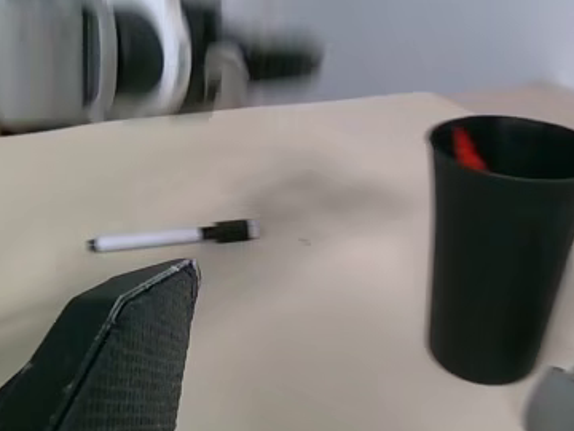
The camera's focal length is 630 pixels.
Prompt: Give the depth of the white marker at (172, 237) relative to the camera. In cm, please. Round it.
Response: 41 cm

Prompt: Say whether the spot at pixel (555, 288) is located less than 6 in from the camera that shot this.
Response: No

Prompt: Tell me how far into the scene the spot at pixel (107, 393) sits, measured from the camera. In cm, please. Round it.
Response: 7 cm

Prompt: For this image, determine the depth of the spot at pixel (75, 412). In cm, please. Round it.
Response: 6 cm

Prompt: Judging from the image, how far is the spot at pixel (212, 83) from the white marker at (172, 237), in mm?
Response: 125 mm

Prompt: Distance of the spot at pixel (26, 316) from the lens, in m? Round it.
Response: 0.34 m

